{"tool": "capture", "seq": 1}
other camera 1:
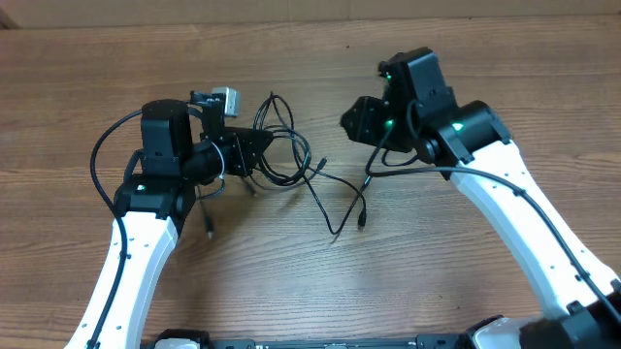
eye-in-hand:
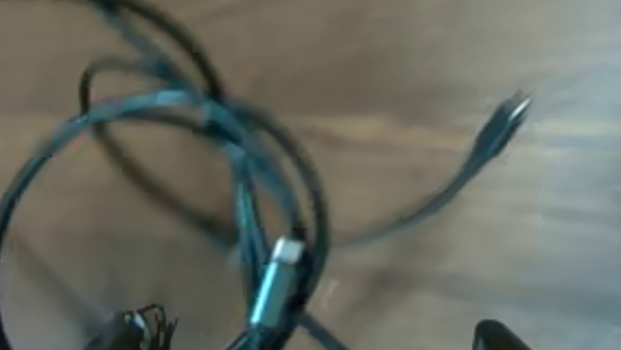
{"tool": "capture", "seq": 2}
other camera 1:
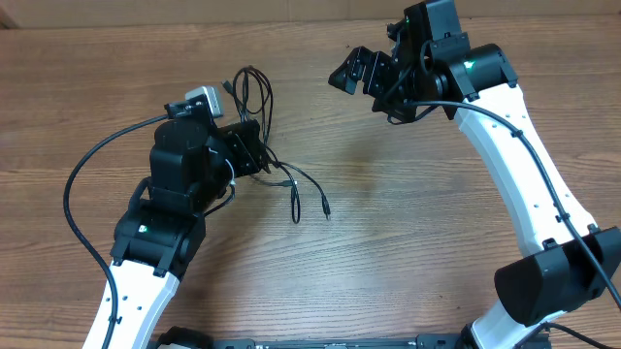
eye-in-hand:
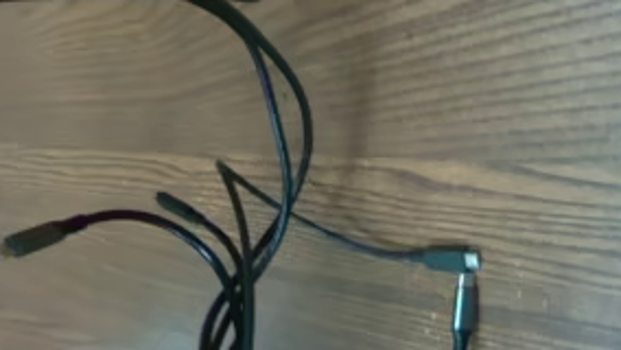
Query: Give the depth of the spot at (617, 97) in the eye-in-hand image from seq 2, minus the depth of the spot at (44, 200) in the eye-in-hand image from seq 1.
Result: -181 millimeters
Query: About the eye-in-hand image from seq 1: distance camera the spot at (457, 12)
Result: approximately 320 millimeters
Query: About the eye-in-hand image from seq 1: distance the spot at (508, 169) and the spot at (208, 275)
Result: approximately 184 millimeters
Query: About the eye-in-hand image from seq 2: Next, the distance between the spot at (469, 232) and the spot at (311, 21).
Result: approximately 148 millimeters
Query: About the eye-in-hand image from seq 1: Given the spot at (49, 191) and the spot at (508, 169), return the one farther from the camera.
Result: the spot at (49, 191)
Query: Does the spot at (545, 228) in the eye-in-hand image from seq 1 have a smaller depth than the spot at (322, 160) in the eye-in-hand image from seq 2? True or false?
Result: true
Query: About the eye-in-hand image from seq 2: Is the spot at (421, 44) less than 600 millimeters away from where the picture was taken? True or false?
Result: true
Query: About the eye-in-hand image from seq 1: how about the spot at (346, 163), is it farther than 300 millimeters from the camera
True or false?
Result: true
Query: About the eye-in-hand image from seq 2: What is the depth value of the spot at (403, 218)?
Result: approximately 390 millimeters
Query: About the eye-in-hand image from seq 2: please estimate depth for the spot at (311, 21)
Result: approximately 404 millimeters
